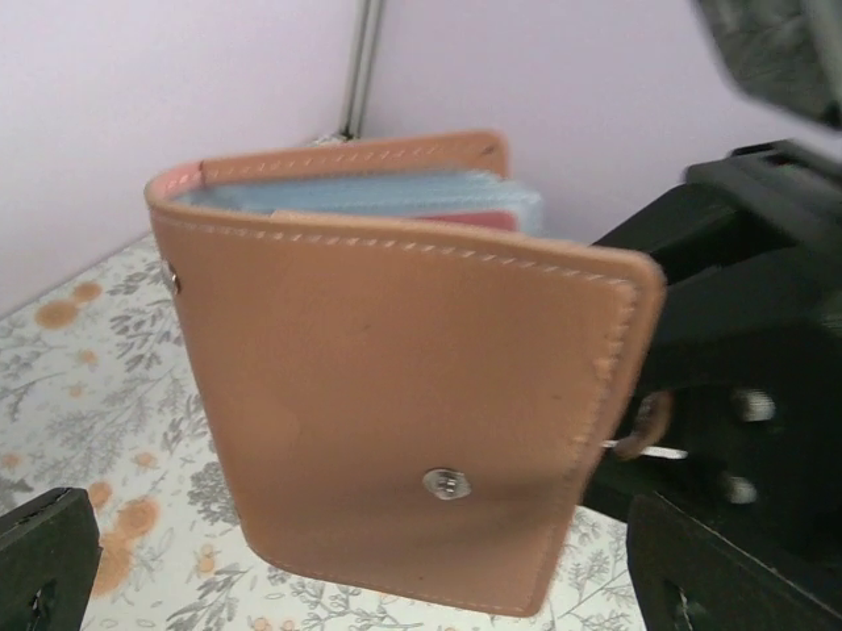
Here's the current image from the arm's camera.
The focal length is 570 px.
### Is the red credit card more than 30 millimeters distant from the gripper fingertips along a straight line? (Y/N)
Y

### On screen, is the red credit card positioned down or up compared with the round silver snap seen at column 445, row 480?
up

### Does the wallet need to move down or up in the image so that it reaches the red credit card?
up

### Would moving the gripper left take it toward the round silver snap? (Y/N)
N

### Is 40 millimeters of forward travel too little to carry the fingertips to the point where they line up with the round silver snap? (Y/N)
N

